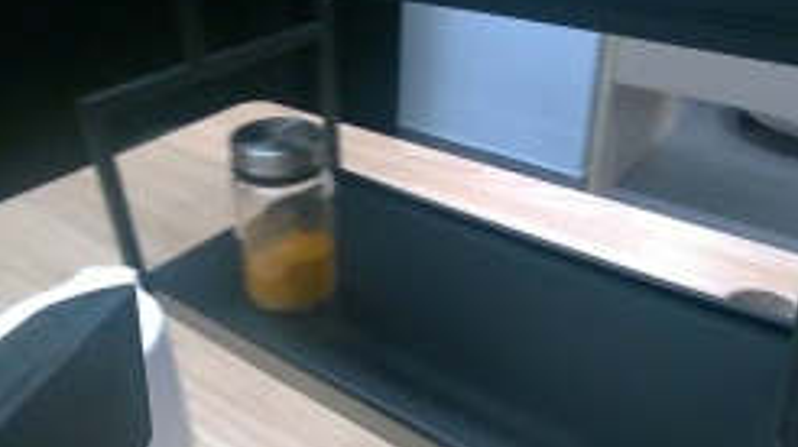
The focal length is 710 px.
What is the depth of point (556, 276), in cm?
49.0
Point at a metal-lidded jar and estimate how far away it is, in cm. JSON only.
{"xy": [280, 176], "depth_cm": 39.0}
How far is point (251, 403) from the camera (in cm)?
41.3
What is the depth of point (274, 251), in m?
0.42
